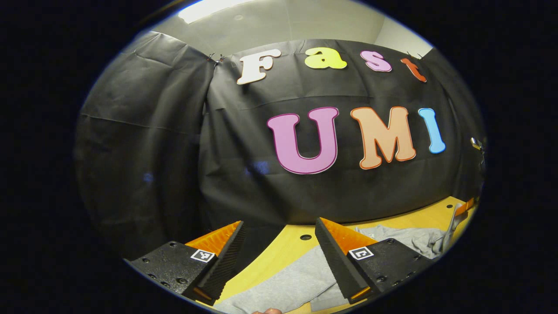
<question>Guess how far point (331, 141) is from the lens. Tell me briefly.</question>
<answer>It's 22.5 inches away.</answer>
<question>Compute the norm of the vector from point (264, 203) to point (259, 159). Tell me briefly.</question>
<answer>approx 10.1 inches</answer>
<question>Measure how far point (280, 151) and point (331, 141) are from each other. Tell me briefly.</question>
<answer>The distance is about 9.3 inches.</answer>
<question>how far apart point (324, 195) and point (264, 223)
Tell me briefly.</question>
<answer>The distance is about 13.9 inches.</answer>
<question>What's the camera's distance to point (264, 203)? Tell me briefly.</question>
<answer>26.6 inches, roughly.</answer>
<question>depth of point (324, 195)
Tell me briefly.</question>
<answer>Somewhere near 23.6 inches.</answer>
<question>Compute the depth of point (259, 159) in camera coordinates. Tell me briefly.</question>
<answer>26.1 inches from the camera.</answer>
